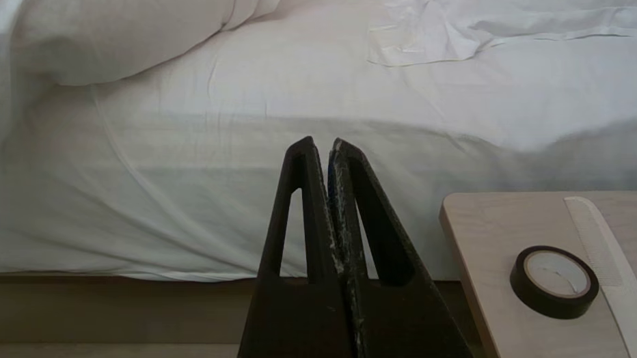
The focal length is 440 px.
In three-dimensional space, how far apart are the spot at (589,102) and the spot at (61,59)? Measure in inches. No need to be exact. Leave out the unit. 20
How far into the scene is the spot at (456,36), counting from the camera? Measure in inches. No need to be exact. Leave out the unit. 20
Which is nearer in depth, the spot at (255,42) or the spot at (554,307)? spot at (554,307)
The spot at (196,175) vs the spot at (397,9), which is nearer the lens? spot at (196,175)
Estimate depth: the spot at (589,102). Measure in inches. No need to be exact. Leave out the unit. 18
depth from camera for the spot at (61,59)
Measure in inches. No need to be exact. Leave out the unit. 15
